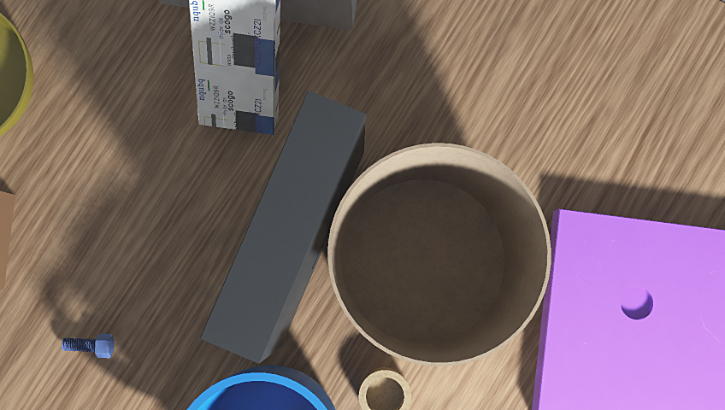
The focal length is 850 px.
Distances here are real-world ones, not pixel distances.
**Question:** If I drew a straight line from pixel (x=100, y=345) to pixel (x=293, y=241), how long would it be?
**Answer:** approximately 17.2 cm

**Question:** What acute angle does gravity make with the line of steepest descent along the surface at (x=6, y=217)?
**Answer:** approximately 0 degrees

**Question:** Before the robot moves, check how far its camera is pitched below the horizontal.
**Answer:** approximately 84 degrees

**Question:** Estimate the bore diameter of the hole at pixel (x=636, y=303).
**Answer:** approximately 2.0 cm

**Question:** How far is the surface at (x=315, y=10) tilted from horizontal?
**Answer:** approximately 90 degrees

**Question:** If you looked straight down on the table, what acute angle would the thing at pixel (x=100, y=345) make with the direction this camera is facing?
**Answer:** approximately 89 degrees

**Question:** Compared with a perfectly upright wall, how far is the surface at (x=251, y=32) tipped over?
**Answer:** approximately 36 degrees

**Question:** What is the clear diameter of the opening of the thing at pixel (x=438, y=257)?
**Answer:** approximately 10.5 cm

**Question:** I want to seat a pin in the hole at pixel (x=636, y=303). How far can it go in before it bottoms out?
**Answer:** approximately 0.5 cm

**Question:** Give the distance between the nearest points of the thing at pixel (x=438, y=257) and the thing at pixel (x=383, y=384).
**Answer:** approximately 1.6 cm

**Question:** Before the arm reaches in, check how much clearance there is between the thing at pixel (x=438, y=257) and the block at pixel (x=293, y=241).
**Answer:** approximately 0.5 cm

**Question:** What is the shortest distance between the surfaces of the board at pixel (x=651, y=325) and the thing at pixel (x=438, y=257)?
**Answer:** approximately 2.5 cm

